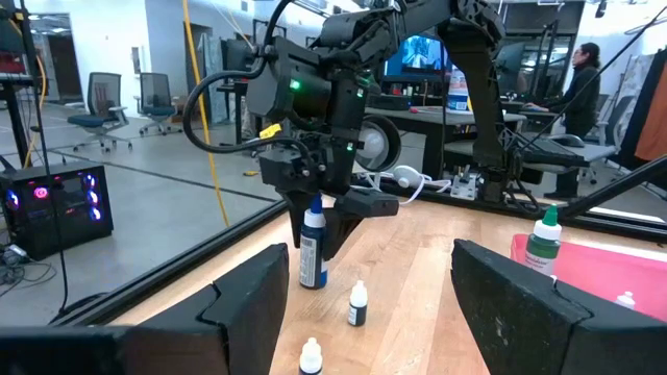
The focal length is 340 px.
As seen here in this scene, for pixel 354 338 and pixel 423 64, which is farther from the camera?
pixel 423 64

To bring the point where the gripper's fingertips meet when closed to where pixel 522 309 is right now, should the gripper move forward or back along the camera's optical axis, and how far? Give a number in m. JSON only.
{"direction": "back", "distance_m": 0.039}

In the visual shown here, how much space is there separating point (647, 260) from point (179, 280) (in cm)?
65.7

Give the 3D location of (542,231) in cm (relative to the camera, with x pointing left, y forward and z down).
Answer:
(-22.7, 36.9, 4.5)

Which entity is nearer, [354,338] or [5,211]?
[354,338]

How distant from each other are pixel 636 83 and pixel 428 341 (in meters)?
4.462

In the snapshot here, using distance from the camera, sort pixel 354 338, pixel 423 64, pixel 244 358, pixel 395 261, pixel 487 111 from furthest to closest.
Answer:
pixel 423 64 > pixel 487 111 > pixel 395 261 > pixel 354 338 > pixel 244 358

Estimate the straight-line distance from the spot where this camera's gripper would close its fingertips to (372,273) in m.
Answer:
0.347

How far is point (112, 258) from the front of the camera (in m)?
1.714

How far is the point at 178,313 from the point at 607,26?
484.6cm

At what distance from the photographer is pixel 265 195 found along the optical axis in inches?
104.86

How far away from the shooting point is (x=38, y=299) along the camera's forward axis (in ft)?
4.544

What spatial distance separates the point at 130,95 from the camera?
4.612m

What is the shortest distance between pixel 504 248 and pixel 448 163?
1.636 ft

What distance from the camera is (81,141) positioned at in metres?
3.648

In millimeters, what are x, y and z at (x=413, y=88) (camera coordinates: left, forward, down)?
(-292, 1281, -391)

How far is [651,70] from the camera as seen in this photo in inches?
130.72

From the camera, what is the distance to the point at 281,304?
0.309 feet

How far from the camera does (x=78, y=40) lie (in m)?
4.381

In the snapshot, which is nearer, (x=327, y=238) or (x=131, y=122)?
(x=327, y=238)

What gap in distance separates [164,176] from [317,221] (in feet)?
10.008

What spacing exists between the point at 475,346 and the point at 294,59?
32.3cm

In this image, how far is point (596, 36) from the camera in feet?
11.717

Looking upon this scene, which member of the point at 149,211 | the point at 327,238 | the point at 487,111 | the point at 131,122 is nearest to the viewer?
the point at 327,238

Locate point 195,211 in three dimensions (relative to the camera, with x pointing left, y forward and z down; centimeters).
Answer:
(97.2, 232.0, 14.6)

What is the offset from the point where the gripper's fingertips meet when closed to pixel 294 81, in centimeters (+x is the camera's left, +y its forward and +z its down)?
(4.8, 19.4, -11.7)

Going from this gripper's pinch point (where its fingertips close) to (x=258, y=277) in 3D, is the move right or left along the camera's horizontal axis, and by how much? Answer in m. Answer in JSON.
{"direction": "left", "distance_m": 0.028}
